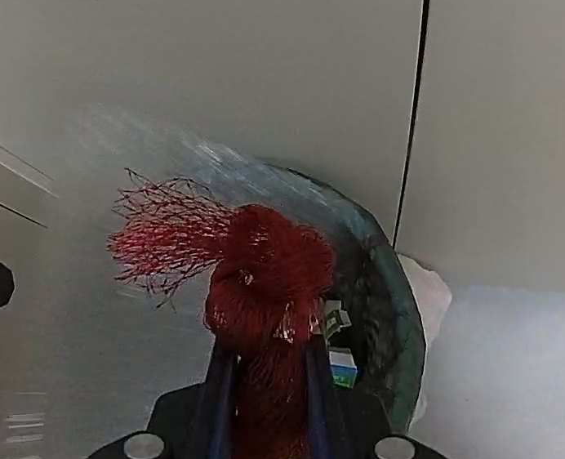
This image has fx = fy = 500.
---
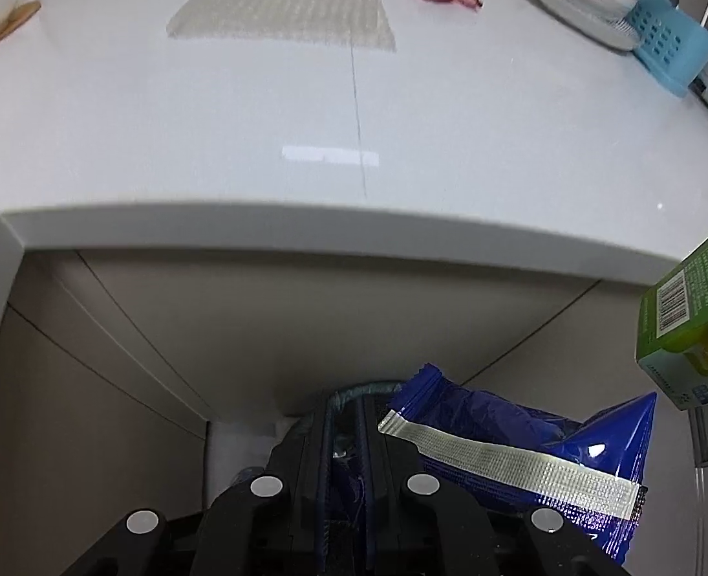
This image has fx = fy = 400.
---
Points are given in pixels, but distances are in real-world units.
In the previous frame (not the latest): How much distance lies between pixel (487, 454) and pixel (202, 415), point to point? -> 81.1 centimeters
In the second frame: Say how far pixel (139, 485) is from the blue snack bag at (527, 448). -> 50.4 centimeters
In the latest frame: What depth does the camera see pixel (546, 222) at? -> 19.6 centimeters
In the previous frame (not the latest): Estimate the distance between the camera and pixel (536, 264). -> 53.9 centimeters
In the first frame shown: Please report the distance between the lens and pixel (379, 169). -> 36.4 centimeters
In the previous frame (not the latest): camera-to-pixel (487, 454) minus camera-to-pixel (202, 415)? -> 64.4 centimeters
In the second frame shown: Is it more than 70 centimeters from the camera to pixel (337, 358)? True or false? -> False
